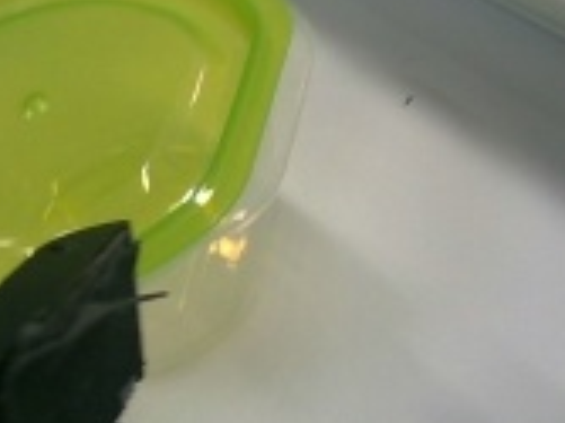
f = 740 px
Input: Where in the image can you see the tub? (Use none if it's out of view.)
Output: (21, 123)
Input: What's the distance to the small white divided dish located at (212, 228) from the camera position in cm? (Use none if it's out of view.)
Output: none
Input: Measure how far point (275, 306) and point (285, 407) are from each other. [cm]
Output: 3 centimeters
